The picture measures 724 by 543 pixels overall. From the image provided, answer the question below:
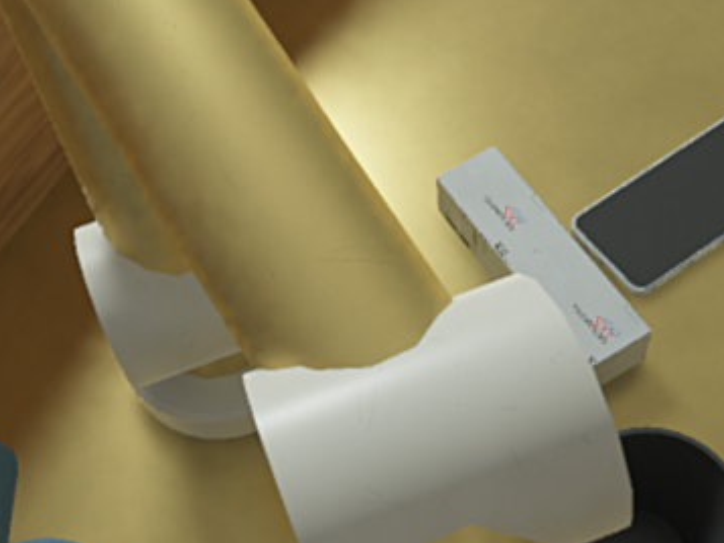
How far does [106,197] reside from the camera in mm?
566

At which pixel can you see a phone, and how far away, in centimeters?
(686, 205), 73.9 centimeters

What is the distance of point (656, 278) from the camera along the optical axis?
71.4cm

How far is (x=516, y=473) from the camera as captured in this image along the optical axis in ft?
1.158

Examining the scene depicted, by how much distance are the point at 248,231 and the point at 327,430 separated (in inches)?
3.07

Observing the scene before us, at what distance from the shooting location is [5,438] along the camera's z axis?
0.707 m

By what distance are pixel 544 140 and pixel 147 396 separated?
33.3cm

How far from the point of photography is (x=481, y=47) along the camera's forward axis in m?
0.836

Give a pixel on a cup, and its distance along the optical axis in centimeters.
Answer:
[668,527], 63.6 centimeters

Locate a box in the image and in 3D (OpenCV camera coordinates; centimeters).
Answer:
(544, 254), at (11.5, -1.1, 69.3)

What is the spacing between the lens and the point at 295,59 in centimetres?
84.7

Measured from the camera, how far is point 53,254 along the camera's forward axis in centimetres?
77.6

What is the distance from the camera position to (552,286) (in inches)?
26.81

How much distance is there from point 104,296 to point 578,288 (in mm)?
287

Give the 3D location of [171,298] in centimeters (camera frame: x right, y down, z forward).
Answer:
(-10.4, 1.5, 59.4)

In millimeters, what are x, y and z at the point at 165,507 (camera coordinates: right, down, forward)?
(-122, 146, 673)
